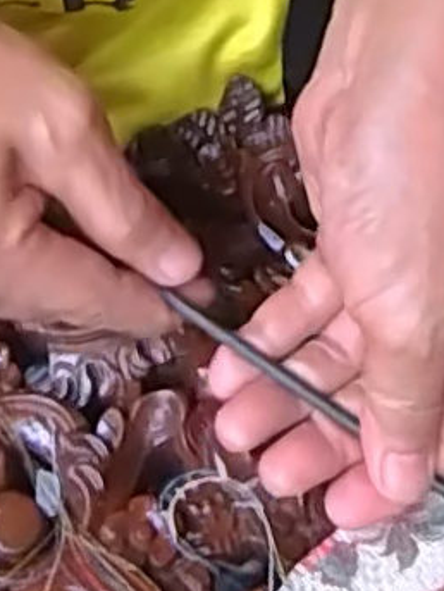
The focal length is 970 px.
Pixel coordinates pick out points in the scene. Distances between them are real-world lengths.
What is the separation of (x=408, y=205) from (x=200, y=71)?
0.161 meters

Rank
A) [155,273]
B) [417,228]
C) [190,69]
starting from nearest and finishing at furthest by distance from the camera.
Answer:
[417,228], [155,273], [190,69]

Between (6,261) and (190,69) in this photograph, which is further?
(190,69)

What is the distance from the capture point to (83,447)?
326 mm

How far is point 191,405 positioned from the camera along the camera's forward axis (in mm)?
335

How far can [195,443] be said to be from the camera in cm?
33.3

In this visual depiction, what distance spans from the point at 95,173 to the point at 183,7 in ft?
0.399

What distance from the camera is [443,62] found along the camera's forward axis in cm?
24.6

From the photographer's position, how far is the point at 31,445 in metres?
0.335

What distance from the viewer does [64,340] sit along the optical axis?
1.139ft

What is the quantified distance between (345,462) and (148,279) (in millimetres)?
84

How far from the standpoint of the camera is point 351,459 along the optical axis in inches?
11.95

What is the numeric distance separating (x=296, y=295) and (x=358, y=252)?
0.208 ft

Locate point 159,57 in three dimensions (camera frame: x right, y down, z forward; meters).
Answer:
(-0.025, -0.093, 0.382)

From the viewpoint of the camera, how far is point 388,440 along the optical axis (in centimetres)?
29.1

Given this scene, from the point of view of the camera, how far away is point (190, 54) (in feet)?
1.250

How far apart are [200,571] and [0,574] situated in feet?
0.201

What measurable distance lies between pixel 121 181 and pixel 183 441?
9.4cm

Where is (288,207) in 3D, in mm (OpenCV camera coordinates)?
(25, -34, 370)

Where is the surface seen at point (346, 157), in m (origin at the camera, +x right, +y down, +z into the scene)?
(0.033, -0.037, 0.257)

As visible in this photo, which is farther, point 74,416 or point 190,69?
point 190,69

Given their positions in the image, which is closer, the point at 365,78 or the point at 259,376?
the point at 365,78

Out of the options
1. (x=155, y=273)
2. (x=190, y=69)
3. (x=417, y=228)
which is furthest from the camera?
(x=190, y=69)
